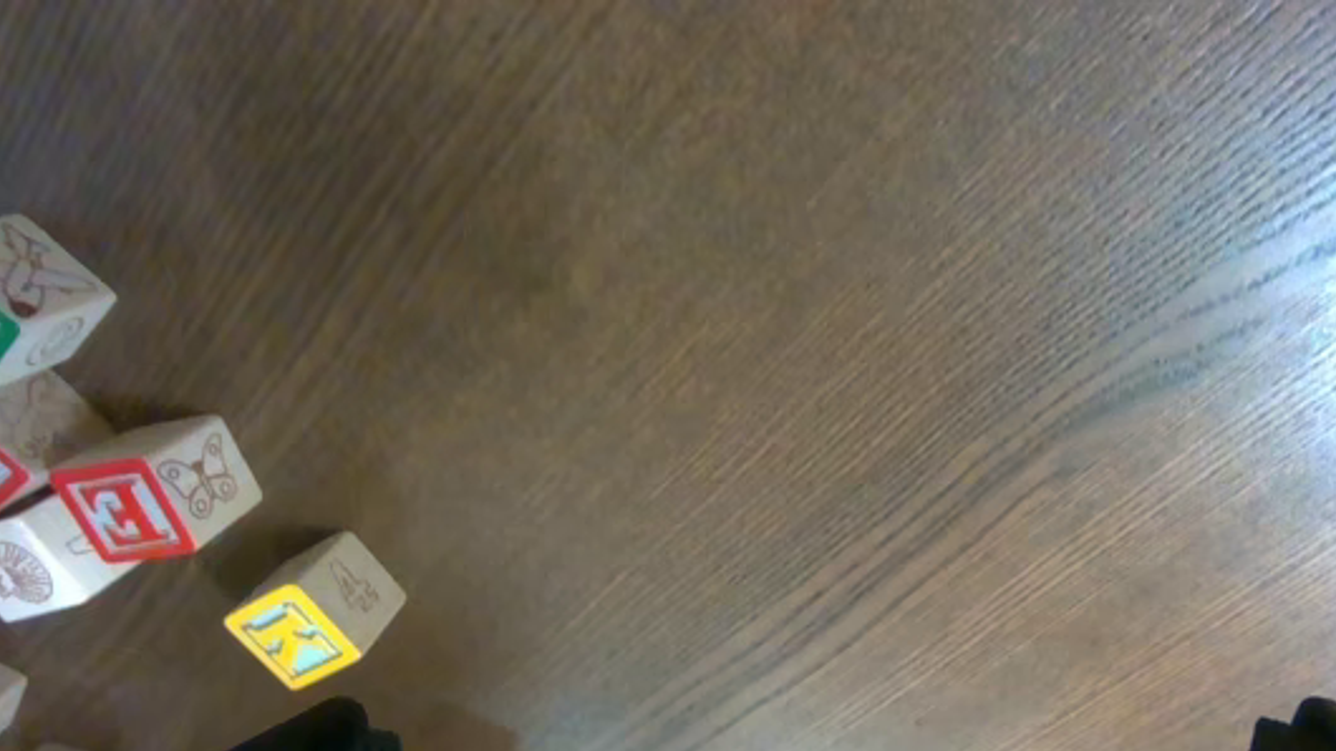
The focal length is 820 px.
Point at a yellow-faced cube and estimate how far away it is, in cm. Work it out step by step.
Pixel: (323, 606)
Edge pixels: (281, 571), (359, 656)
Size in the image = sqrt((359 - 281)^2 + (656 - 571)^2) = 115 px
Physical size: about 3.4 cm
Distance = focal length * physical size / size in the image = 820 * 3.4 / 115 = 24.2 cm
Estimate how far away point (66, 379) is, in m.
0.239
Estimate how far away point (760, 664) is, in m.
0.272
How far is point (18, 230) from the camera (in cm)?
21.3
